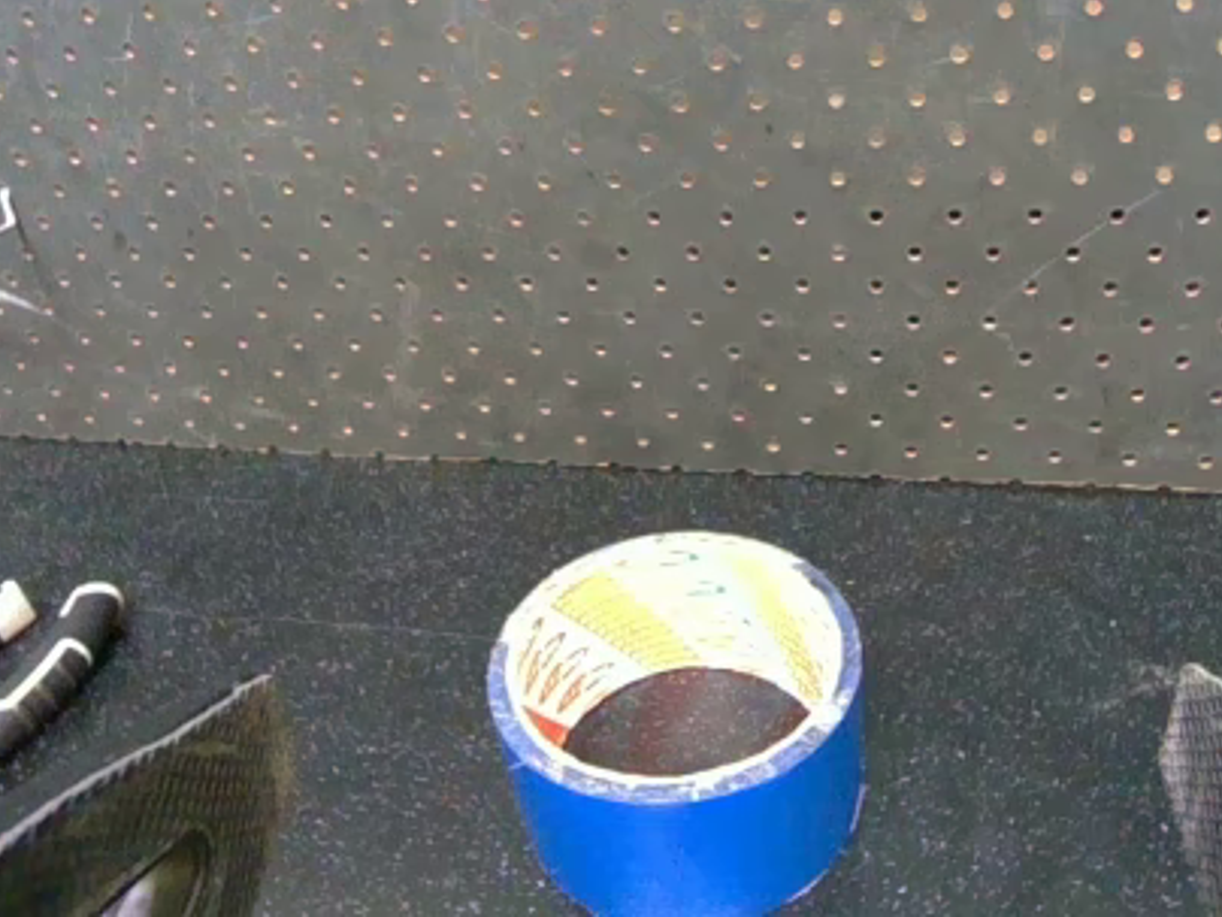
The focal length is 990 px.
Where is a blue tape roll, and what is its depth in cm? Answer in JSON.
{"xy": [709, 842], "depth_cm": 21.2}
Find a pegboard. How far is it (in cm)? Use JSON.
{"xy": [1084, 155], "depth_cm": 31.1}
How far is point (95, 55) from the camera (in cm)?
36.2
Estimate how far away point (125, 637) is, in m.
0.336
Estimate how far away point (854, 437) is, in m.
0.370
